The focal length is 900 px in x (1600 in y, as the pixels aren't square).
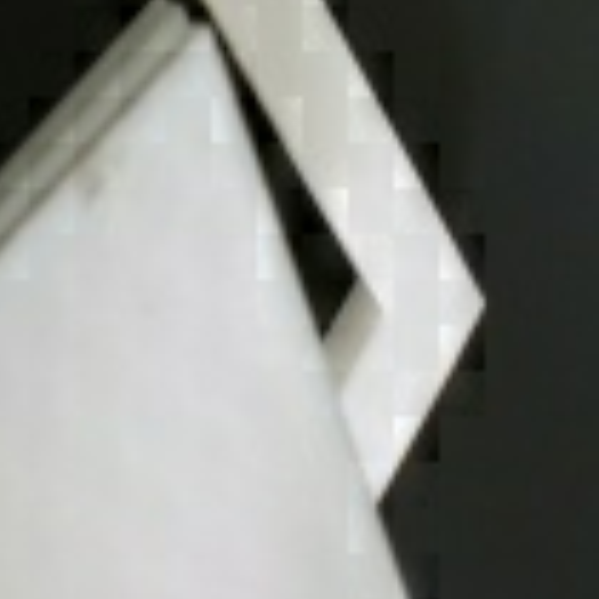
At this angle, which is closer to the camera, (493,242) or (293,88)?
(293,88)

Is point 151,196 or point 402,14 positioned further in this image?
point 402,14

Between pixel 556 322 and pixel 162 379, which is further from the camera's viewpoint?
pixel 556 322

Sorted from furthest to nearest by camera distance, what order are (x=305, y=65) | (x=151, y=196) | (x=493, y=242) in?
(x=493, y=242) → (x=305, y=65) → (x=151, y=196)

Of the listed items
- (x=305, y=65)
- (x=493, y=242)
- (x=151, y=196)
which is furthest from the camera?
(x=493, y=242)

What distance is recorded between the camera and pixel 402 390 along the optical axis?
0.24 meters

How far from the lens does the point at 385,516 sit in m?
0.27

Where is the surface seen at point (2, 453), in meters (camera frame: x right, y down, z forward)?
(-0.029, 0.008, 0.087)

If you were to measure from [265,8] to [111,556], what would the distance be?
14.9 cm

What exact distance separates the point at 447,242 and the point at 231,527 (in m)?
0.16

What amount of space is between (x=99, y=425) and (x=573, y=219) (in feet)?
0.70

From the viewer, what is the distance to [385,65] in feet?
0.85

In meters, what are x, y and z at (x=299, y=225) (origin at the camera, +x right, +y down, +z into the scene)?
(0.000, -0.012, 0.254)

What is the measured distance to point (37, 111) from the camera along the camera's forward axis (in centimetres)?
24.4

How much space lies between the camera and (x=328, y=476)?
3.67 inches

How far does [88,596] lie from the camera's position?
0.295ft

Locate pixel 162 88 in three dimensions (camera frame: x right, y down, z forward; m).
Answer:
(-0.013, -0.012, 0.087)

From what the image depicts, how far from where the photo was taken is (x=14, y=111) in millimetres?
243

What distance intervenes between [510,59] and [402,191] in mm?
50

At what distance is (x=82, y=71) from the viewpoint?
0.803ft

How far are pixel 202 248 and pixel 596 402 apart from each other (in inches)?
8.60

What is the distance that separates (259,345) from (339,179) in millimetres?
147

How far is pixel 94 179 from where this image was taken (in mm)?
86
